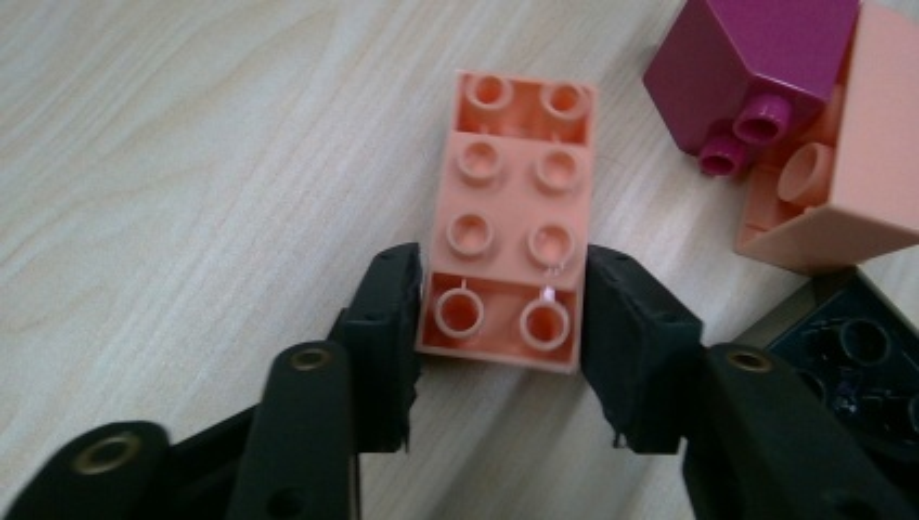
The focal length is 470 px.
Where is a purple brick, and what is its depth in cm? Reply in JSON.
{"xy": [742, 72], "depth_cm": 9.3}
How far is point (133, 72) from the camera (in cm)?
13.1
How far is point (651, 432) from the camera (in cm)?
7.3
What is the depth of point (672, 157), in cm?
12.1
